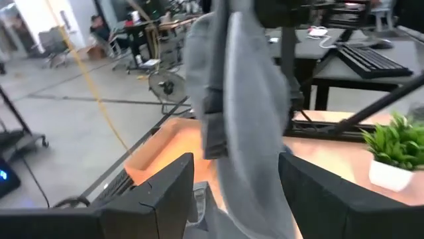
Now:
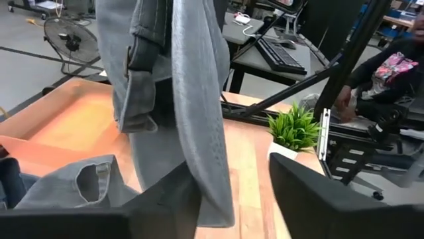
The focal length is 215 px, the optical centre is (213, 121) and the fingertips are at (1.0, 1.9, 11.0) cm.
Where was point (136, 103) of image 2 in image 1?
[212, 138]
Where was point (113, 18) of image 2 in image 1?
[195, 76]
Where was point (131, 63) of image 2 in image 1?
[207, 109]
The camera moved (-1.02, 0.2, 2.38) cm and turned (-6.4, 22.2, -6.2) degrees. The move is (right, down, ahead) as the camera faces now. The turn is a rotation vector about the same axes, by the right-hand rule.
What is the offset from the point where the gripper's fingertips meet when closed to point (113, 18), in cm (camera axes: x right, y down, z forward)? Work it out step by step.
Same point in image 1: (195, 76)
Lens distortion: small
With the camera's turn undone = (195, 76) rotated by (6.4, -22.2, 6.2) degrees = (109, 36)
Parallax in y = 36 - 18 = 18 px
Pixels from centre = 36 - 121 = -85 px
Depth = (focal length × move down - pixels from centre × move ahead) / parallax = (215 × 0.2 - (-85) × 2.38) / 18 = (43 - (-202.3)) / 18 = 245.3 / 18 = 13.6 cm
Right of the camera = (x - centre x) × depth / focal length = (113 - 213) × 13.6 / 215 = -6.3 cm
Down from the camera = (y - centre y) × depth / focal length = (18 - 121) × 13.6 / 215 = -6.5 cm
Offset = (right, down, depth) - fingertips = (-6.3, -6.5, 13.6) - (1.0, 1.9, 11.0) = (-7.3, -8.4, 2.6) cm
Would closing now pinch that exact spot? no
